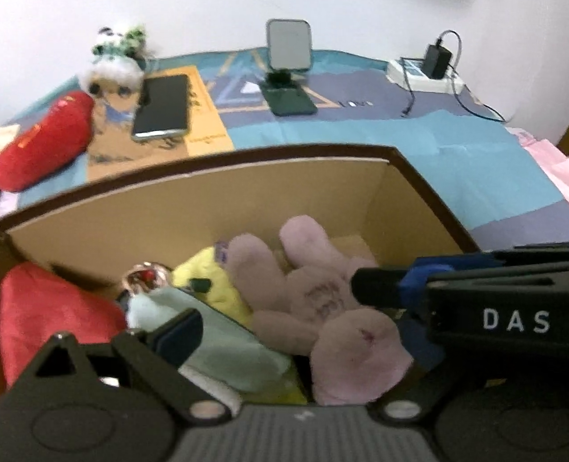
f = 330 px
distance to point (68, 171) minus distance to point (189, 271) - 8.7 cm
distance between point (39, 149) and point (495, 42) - 97.1 cm
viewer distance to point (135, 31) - 41.2 cm
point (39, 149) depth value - 30.7 cm
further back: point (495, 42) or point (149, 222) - Point (495, 42)
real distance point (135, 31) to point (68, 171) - 24.6 cm
